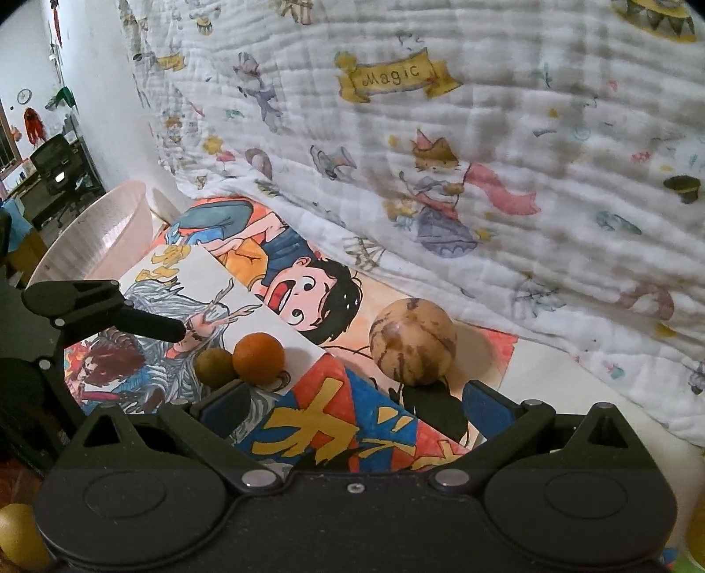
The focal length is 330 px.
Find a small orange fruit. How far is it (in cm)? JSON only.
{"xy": [258, 355], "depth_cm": 19.6}
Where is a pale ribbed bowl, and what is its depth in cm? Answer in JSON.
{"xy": [99, 239], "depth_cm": 88.2}
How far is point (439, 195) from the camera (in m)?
0.18
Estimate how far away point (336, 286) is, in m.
0.25
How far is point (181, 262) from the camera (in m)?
0.29
